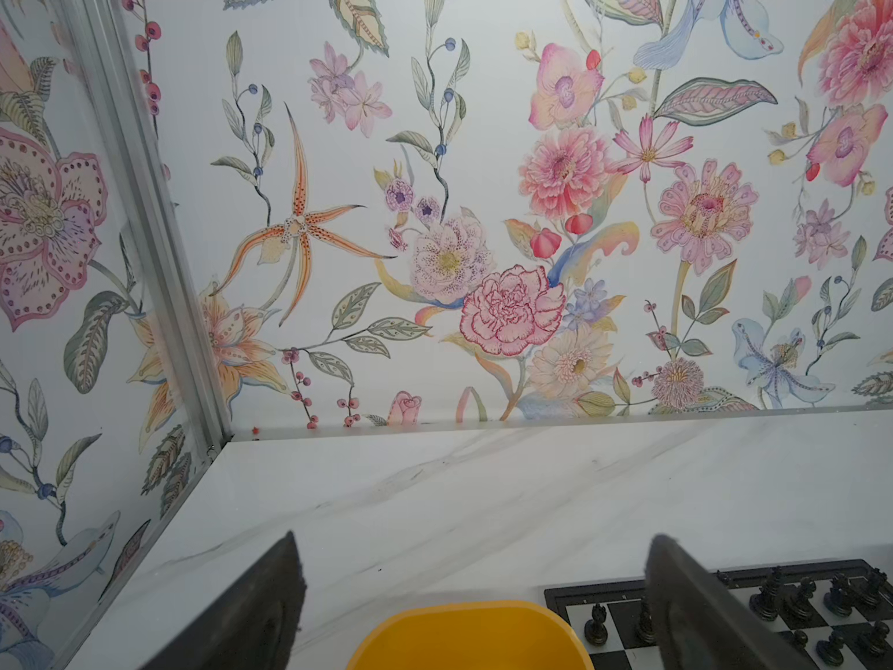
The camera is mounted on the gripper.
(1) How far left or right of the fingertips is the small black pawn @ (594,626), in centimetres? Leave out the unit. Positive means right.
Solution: 9.7
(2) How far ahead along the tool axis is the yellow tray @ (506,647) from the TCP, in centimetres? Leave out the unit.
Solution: 10.3
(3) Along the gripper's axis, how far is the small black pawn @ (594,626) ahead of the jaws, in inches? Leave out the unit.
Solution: 4.7
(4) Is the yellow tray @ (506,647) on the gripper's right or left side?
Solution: right
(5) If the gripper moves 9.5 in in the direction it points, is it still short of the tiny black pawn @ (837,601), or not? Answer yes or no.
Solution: no
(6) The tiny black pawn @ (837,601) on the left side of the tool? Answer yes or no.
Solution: no
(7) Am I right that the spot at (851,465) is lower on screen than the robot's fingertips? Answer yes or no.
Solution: no
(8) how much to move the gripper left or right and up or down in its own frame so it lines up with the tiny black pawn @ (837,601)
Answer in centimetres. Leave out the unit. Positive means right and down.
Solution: 31.0, 24.8
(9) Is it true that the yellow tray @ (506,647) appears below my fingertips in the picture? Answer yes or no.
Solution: yes
